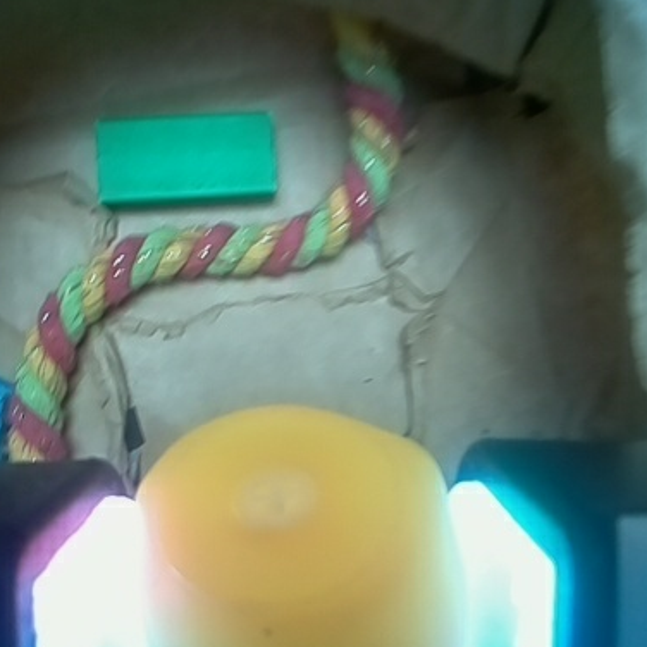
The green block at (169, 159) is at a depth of 198mm.
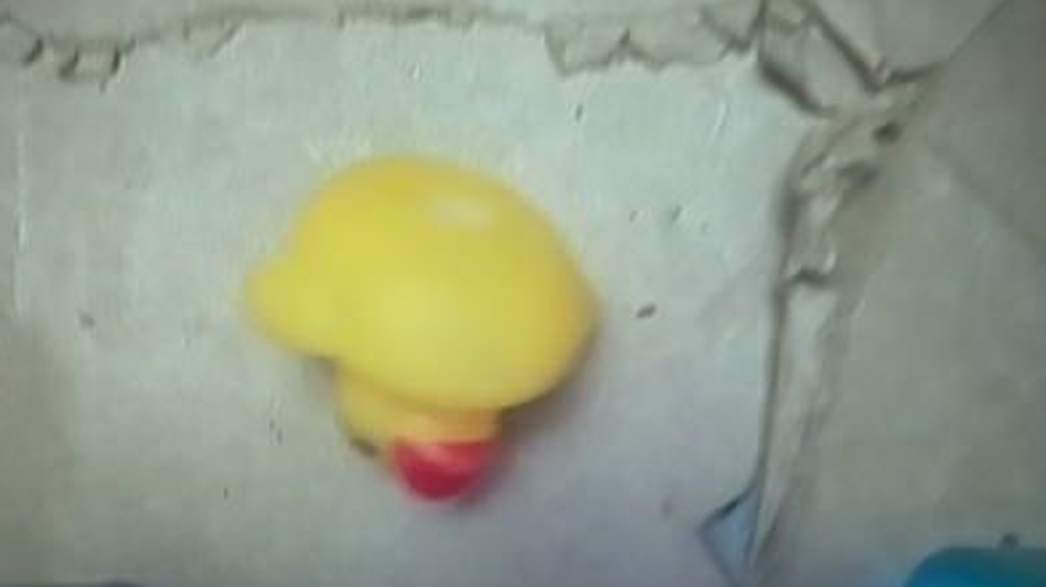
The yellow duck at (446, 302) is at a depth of 88mm.
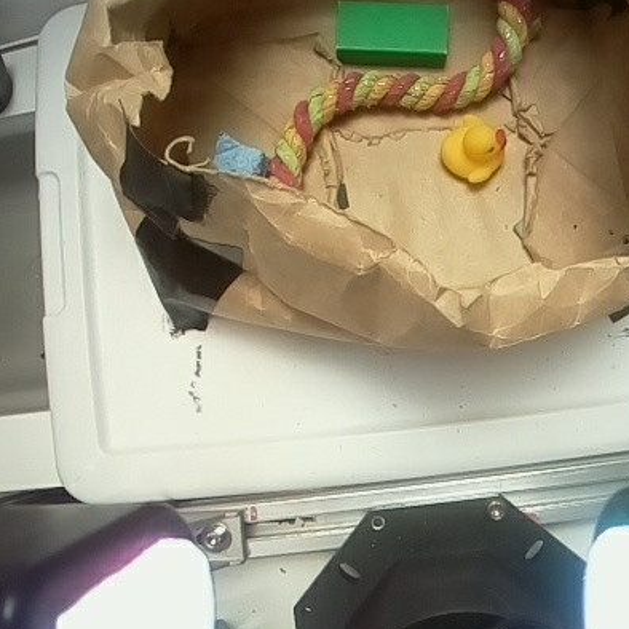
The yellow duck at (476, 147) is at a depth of 274mm.
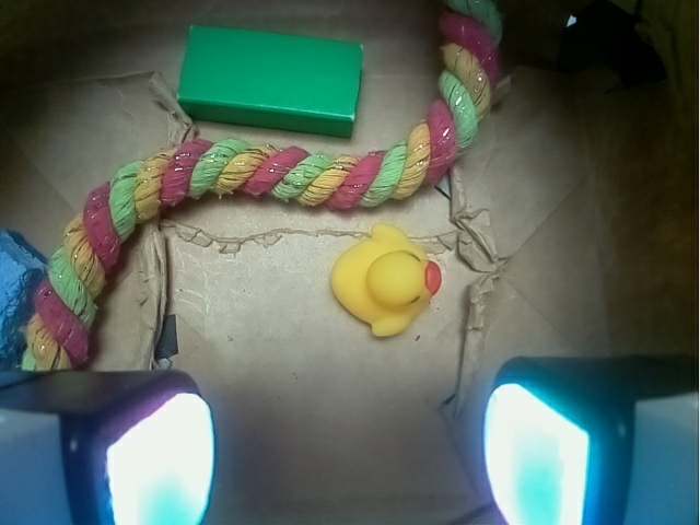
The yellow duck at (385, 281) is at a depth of 107mm.
